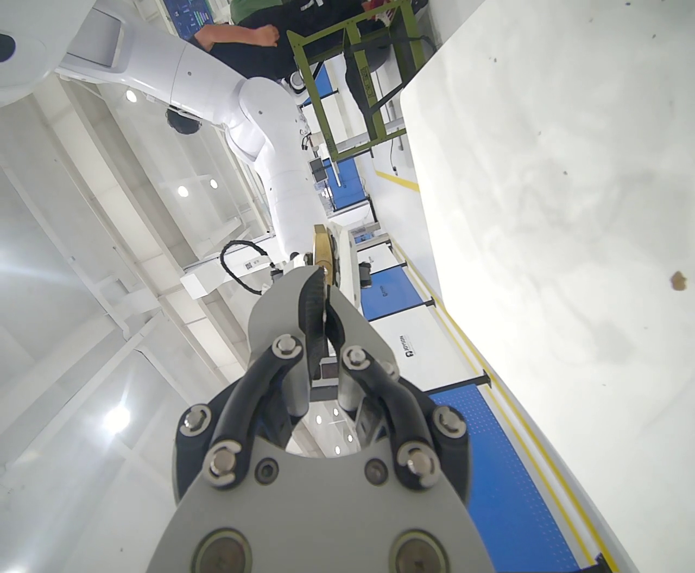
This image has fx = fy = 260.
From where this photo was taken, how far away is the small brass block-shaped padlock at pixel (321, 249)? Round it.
About 6 in

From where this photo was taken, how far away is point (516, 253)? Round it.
About 13 in

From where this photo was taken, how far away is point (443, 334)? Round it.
About 122 in

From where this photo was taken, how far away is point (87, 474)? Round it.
About 91 in

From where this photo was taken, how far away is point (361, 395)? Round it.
About 3 in

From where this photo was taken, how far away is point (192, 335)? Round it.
About 161 in

